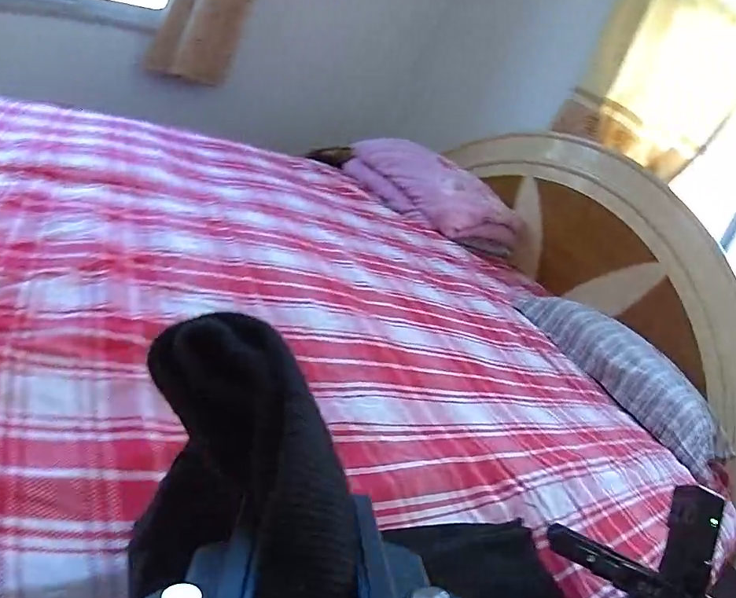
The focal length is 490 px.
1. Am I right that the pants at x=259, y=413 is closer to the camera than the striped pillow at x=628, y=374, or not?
Yes
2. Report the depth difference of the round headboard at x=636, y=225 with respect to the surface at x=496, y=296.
0.19 meters
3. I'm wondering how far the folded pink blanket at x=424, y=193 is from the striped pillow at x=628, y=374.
0.82 meters
